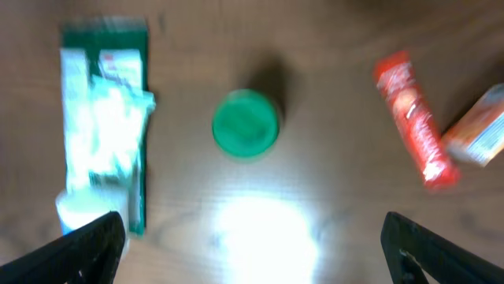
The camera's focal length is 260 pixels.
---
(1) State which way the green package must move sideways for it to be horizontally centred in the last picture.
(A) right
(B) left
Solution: (A)
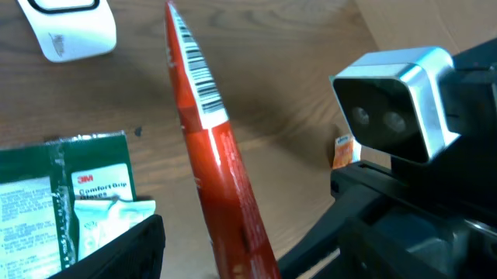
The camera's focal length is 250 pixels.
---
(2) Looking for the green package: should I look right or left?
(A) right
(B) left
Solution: (B)
